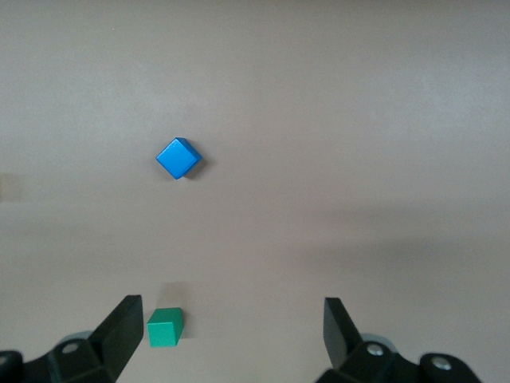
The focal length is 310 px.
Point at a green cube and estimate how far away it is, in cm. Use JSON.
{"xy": [165, 327], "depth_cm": 55.7}
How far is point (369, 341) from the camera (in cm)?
11.0
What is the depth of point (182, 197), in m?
0.558
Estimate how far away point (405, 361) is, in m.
0.106
